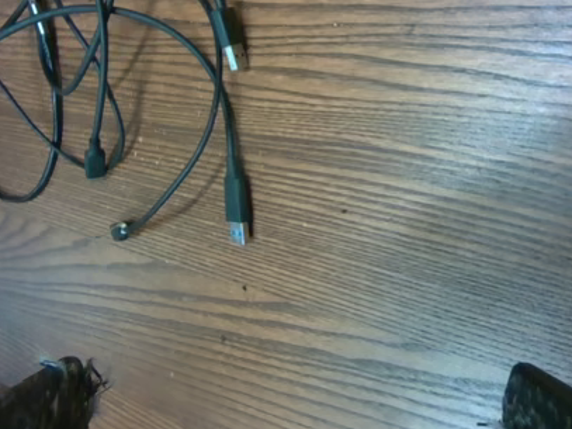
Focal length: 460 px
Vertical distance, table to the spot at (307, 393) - 0mm
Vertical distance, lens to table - 203mm
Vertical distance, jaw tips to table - 129mm
